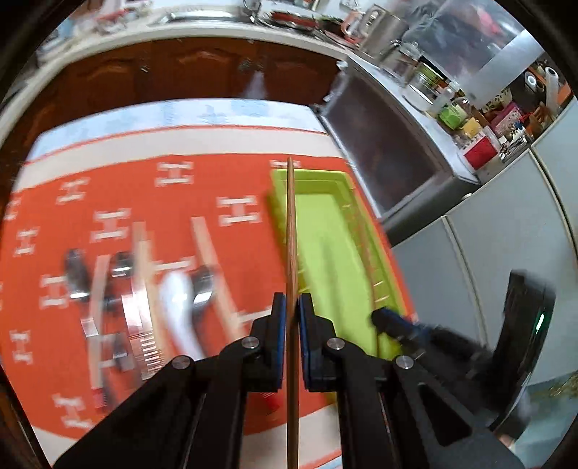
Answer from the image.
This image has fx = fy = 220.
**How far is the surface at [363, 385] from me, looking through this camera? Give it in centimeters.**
5.5 centimeters

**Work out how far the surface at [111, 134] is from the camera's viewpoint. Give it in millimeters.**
260 millimeters

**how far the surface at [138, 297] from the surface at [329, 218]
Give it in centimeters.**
27.3 centimeters

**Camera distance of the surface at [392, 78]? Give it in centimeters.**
63.0 centimeters

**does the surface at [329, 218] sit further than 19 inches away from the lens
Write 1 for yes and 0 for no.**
0

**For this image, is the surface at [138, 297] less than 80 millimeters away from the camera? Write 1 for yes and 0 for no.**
0

